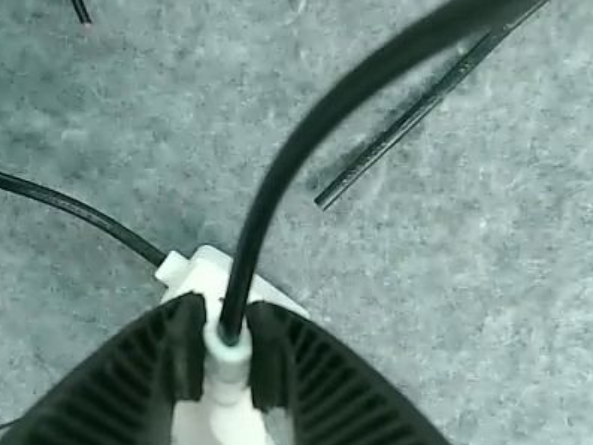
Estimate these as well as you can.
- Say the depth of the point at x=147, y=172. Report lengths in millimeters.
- ~236 millimeters
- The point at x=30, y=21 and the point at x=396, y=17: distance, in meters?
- ~0.124 meters
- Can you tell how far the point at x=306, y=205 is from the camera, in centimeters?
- ~23.8 centimeters
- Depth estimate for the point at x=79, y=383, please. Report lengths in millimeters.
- ~98 millimeters
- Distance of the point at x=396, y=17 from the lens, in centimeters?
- ~22.2 centimeters
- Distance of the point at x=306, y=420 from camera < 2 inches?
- nope
